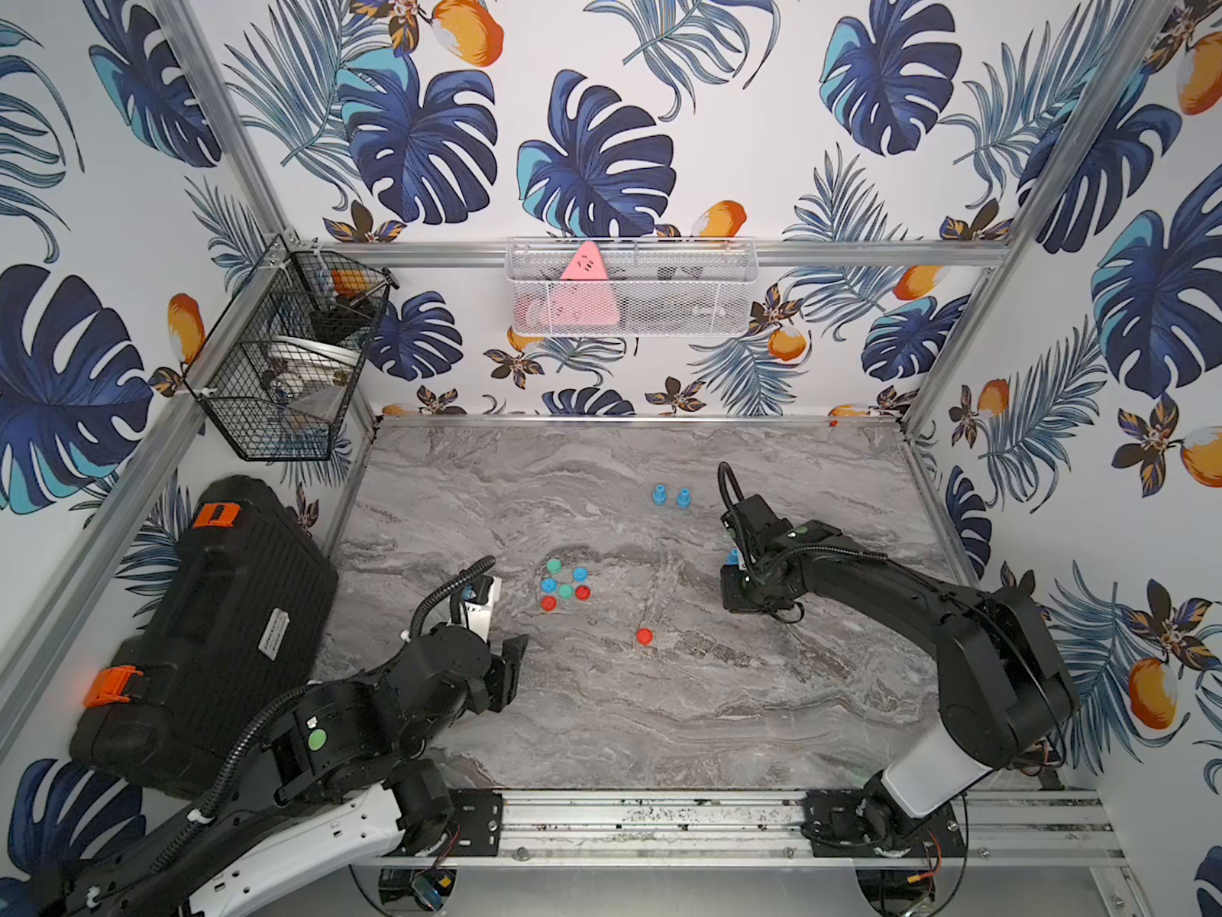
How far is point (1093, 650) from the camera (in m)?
0.79
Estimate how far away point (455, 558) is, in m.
1.03
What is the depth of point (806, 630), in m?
0.94
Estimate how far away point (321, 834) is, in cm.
58.9
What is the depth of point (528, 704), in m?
0.87
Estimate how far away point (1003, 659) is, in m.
0.52
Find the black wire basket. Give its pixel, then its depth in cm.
(279, 380), 84.7 cm
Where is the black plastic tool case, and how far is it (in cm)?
(243, 623), 72.6 cm
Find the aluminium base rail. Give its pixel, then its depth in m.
(542, 826), 0.773 m
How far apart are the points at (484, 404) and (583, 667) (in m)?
0.64
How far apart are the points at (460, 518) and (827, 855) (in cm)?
78.4
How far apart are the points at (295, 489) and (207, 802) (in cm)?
66.1
